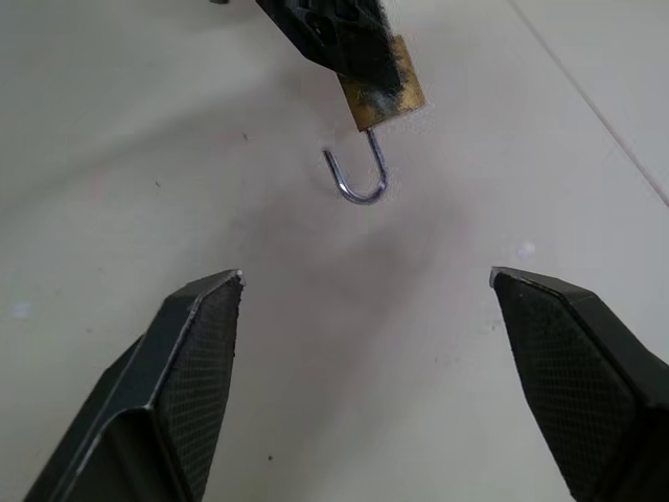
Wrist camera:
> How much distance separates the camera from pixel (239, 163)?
6.2 inches
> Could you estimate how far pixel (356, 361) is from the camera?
5.6 inches
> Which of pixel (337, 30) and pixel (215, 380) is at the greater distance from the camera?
Pixel (337, 30)
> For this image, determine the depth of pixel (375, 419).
5.2 inches
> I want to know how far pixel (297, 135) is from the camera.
6.4 inches
